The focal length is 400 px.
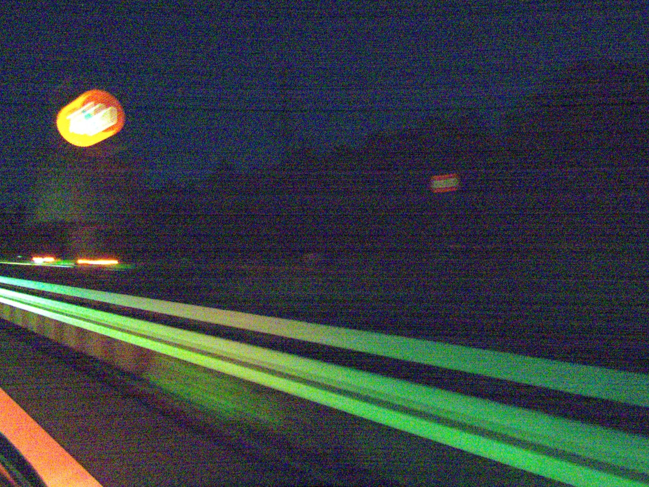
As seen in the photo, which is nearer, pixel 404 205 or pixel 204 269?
pixel 404 205

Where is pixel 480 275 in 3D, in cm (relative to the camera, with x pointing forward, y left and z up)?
(2125, -815, -161)

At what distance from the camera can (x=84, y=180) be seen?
9.73m

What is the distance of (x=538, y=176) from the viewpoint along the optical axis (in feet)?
88.4

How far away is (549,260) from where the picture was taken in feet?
76.0

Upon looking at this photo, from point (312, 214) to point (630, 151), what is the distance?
2296 centimetres

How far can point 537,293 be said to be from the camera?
19170 mm

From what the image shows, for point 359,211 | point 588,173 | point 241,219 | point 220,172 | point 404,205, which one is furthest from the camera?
point 220,172

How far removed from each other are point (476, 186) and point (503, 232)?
7.43m

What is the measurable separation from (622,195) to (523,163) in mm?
7430

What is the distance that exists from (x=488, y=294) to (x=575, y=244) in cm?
931

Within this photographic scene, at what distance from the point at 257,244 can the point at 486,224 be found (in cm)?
2270

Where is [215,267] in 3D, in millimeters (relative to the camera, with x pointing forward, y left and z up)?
(36809, 9902, -2137)

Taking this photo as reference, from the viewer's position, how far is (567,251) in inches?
917

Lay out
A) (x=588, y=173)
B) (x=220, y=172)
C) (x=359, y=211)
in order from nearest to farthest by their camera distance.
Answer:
(x=588, y=173), (x=359, y=211), (x=220, y=172)

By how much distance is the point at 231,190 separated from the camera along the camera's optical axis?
1813 inches

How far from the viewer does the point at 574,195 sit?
76.5 feet

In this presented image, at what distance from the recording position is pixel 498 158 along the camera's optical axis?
30033 millimetres

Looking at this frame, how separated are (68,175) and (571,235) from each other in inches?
963

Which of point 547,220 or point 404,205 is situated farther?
point 404,205

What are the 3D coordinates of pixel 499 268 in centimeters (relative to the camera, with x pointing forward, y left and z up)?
(2354, -1013, -141)

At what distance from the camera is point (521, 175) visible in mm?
28617

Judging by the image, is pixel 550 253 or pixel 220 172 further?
pixel 220 172
